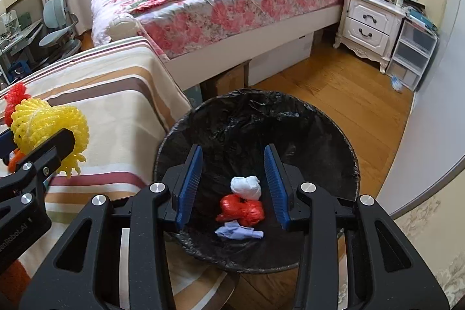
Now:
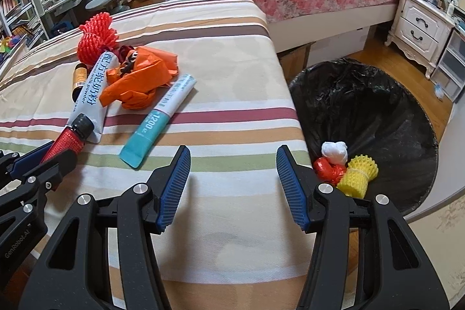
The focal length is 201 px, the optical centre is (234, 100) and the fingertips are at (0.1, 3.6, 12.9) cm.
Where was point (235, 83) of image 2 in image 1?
[91, 149]
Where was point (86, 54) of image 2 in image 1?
[9, 123]
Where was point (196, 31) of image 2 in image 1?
[82, 92]
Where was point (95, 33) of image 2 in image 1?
[12, 103]
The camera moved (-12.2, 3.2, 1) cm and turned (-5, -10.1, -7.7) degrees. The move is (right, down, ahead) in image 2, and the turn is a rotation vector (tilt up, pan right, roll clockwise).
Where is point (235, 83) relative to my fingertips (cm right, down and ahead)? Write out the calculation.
Match in image 1: (91, 149)
Lens distortion: too large to triangulate
Estimated depth ≈ 18.3 cm
Right of the camera = (x - centre x) × depth / focal length = (235 - 234) × 18.3 / 201 = 0.1 cm
Down from the camera = (y - centre y) × depth / focal length = (83 - 100) × 18.3 / 201 = -1.5 cm
From the fingertips = (right, down, depth) - fingertips = (0.1, -1.5, 18.3) - (0.1, 3.6, 12.9) = (0.0, -5.1, 5.4) cm
Would closing now pinch that exact spot? no
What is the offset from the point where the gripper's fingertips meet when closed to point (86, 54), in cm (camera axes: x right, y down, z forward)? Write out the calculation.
Match in image 1: (9, 123)
Lens distortion: too large to triangulate
Estimated depth ≈ 20.1 cm
Right of the camera ≈ -18.9 cm
Down from the camera ≈ -5.9 cm
From the fingertips = (right, down, depth) - fingertips = (-18.9, -5.9, 20.1) - (0.1, 3.6, 12.9) = (-19.0, -9.5, 7.2) cm
Would closing now pinch that exact spot? no
